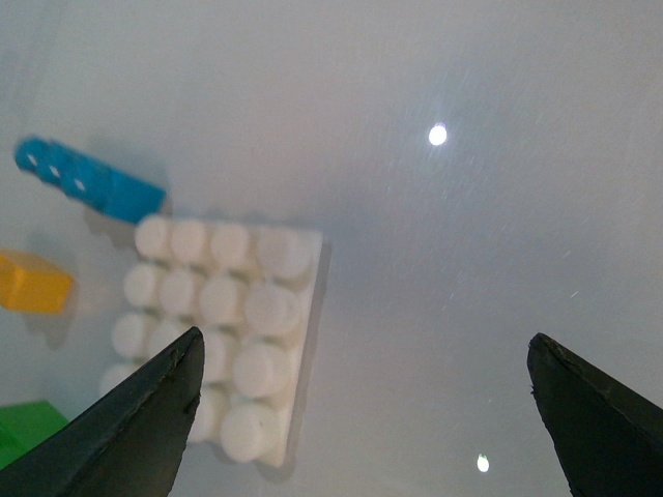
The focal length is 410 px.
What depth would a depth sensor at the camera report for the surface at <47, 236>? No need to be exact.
approximately 0.38 meters

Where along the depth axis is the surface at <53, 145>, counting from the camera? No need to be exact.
approximately 0.29 meters

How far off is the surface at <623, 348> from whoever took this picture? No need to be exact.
approximately 0.22 meters

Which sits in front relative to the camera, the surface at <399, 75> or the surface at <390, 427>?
the surface at <390, 427>

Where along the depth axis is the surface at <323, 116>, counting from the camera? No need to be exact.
approximately 0.32 meters

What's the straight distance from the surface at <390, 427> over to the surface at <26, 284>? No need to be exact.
approximately 0.29 meters

